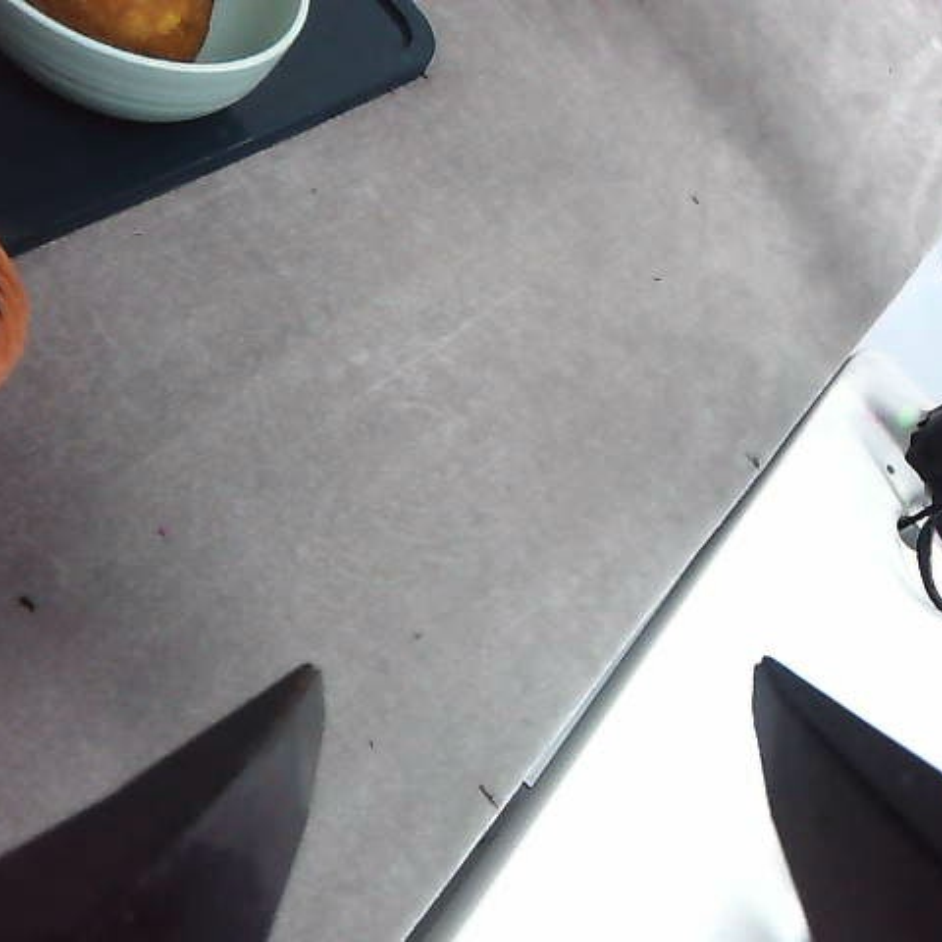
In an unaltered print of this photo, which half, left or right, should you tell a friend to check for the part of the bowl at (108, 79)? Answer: left
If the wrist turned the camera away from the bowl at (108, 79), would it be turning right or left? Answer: right
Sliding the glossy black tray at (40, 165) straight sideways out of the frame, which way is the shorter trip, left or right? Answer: left
